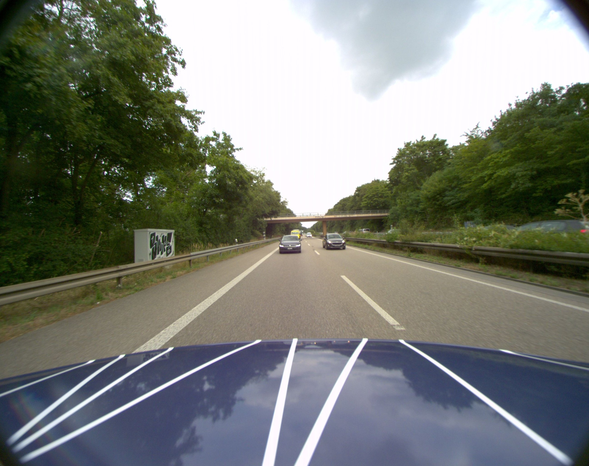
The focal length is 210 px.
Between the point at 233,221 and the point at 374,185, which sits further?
the point at 374,185

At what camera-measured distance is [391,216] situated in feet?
172

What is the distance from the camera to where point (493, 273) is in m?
6.83

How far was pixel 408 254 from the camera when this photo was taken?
12638mm

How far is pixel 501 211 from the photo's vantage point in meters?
25.2

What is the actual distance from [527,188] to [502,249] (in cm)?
2193

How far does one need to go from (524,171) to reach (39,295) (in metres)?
30.8

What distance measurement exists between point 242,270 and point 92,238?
23.3ft

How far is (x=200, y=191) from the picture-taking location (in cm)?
1692

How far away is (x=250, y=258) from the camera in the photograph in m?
14.8

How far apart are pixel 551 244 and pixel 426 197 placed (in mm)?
33392

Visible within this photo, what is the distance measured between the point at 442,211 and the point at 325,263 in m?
33.5

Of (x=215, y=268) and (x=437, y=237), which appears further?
(x=437, y=237)

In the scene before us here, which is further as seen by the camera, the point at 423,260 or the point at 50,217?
the point at 423,260

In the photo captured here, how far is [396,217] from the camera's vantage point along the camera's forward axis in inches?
1994

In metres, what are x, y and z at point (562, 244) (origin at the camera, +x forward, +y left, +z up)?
(5.26, -6.80, -0.23)

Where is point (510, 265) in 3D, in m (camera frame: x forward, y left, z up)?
(7.56, -7.85, -1.09)

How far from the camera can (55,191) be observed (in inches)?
293

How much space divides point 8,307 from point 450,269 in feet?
39.8

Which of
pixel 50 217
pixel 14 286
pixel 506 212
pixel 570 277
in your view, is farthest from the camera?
pixel 506 212

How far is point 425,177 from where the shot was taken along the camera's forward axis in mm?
46951

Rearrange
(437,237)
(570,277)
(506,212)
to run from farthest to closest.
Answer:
(506,212) > (437,237) > (570,277)

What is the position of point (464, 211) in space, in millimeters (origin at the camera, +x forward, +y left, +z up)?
(30479, -24893, 3543)
